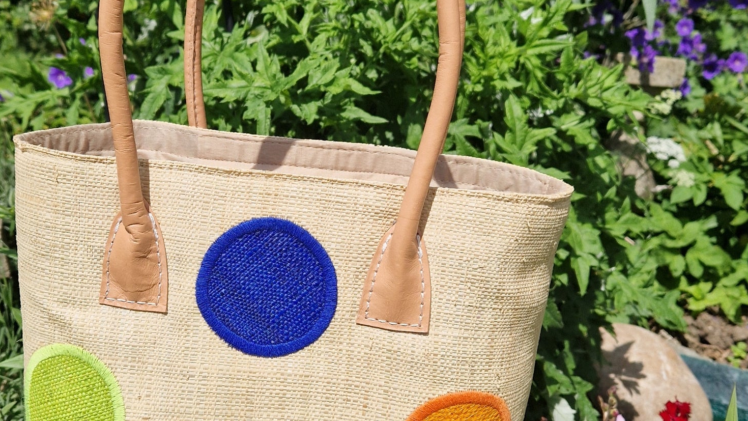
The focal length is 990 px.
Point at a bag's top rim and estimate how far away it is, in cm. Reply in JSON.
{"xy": [291, 155], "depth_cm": 58.4}
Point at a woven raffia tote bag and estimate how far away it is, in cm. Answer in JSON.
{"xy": [283, 317], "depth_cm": 50.7}
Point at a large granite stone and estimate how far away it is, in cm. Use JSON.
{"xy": [651, 386], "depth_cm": 97.8}
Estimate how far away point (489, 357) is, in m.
0.508
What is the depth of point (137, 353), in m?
0.510
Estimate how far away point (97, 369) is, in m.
0.513
